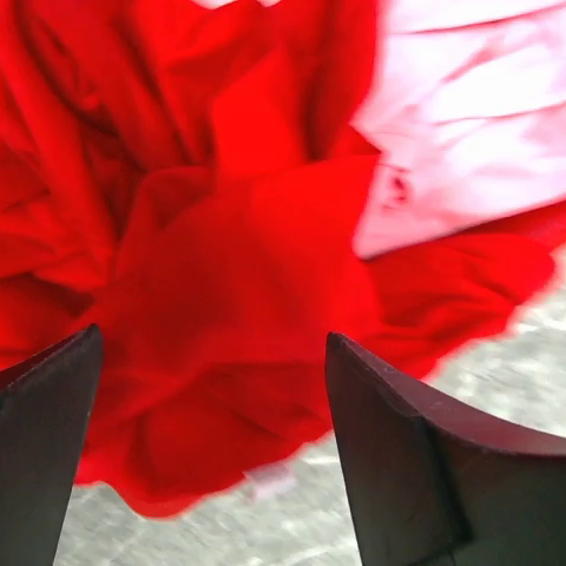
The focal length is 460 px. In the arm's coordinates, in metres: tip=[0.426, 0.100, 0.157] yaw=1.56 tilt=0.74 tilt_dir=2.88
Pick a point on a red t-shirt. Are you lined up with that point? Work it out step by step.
Red t-shirt: pixel (209, 236)
Spot straight below the gripper: (193, 309)
Gap right in the picture ≈ 0.007 m
Gap up in the picture ≈ 0.031 m
Picture right, in the arm's axes = (cos(yaw), sin(yaw)) = (cos(1.56), sin(1.56)) = (0.011, 1.000)
Picture up, in the arm's axes = (-sin(yaw), cos(yaw)) = (-1.000, 0.011)
Move = gap right × picture right + gap up × picture up = 0.007 × (0.011, 1.000) + 0.031 × (-1.000, 0.011) = (-0.031, 0.007) m
Target = tip + move = (0.426, 0.100) + (-0.031, 0.007) = (0.395, 0.107) m
Distance to move = √((-0.031)² + 0.007²) = 0.032 m
Lined up (within 0.02 m)? 0.032 ≥ 0.02, so no
